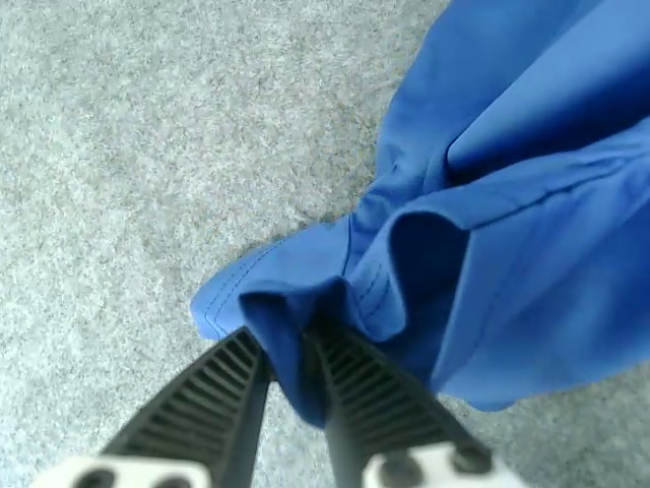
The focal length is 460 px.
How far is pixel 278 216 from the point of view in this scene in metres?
0.256

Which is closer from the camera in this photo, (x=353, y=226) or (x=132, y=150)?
(x=353, y=226)

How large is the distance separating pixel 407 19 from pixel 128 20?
0.171 metres

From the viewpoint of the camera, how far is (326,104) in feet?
0.829

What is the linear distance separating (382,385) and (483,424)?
0.157 m

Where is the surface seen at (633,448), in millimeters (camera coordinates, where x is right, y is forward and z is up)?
(144, 212, -94)

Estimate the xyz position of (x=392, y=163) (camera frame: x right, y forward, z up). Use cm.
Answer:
(3.4, 22.3, 4.0)

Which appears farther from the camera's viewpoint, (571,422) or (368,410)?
(571,422)

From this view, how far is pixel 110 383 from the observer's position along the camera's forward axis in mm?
275

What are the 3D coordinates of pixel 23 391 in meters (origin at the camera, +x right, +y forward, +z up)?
(-0.189, 0.289, -0.092)

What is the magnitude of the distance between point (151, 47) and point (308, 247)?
16.5 cm

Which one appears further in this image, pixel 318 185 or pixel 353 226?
pixel 318 185

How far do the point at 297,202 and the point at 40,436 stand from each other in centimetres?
21.8

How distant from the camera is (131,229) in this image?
0.275 m

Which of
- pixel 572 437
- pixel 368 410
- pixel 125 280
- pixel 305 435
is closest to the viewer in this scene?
pixel 368 410

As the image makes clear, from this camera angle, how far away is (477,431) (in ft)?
0.746

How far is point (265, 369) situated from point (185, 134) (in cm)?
19.7

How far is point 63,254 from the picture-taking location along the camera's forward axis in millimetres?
287

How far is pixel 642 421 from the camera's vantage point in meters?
0.211

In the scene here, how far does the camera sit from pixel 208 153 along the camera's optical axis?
26.8 cm

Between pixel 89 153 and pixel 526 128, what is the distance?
9.80 inches

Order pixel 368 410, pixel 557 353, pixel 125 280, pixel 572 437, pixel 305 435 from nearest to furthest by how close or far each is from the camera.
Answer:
pixel 368 410 → pixel 557 353 → pixel 572 437 → pixel 305 435 → pixel 125 280

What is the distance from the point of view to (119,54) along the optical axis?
0.936ft
